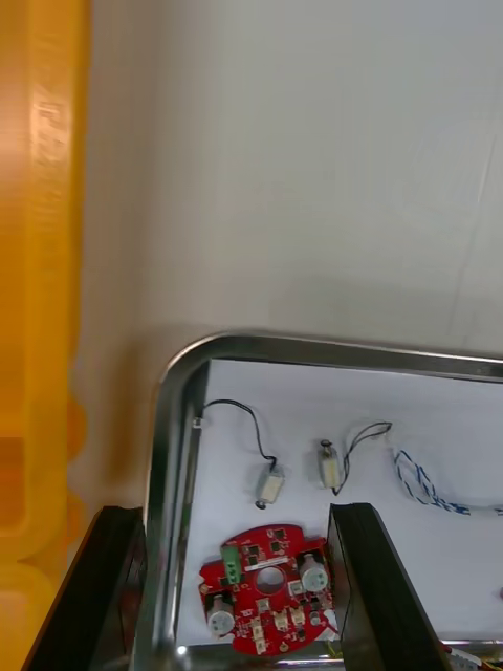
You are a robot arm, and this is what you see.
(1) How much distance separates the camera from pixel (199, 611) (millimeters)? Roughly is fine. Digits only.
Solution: 272
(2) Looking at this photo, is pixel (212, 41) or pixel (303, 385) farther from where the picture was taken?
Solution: pixel (303, 385)
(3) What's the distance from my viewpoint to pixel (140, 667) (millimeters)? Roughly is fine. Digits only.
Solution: 242
